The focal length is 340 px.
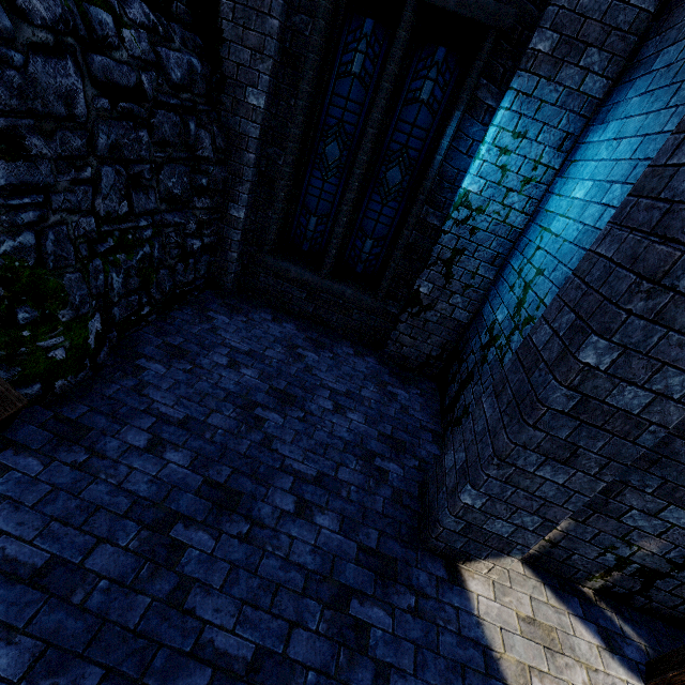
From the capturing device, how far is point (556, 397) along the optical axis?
89.1 inches

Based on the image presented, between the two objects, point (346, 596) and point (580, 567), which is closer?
point (346, 596)

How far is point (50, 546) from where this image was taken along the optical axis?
2346 millimetres

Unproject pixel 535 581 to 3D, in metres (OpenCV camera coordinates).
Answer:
(1.88, 2.33, 3.34)

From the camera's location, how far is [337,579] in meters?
2.77

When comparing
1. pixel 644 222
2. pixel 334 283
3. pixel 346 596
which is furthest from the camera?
pixel 334 283

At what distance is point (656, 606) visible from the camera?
11.0ft

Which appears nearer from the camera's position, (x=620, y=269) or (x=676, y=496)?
(x=620, y=269)

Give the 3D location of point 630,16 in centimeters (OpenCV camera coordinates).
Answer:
(292, -330, 347)

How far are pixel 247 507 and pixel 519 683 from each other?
2.48 m

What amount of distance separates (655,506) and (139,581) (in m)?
4.02

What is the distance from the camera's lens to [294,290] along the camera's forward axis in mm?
5945

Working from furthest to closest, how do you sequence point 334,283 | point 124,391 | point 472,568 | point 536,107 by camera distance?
point 334,283 > point 536,107 > point 124,391 > point 472,568

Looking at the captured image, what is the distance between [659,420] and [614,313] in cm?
83

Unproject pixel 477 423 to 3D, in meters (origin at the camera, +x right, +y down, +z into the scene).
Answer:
(1.23, 0.73, 3.10)

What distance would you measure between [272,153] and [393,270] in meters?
2.47

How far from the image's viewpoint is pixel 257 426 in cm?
379

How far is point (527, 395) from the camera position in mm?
2506

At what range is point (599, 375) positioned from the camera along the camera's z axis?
2135mm

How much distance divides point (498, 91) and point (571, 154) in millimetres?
1185

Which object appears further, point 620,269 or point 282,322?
point 282,322

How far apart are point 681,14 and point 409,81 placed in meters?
2.69

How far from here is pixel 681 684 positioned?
2.69 meters
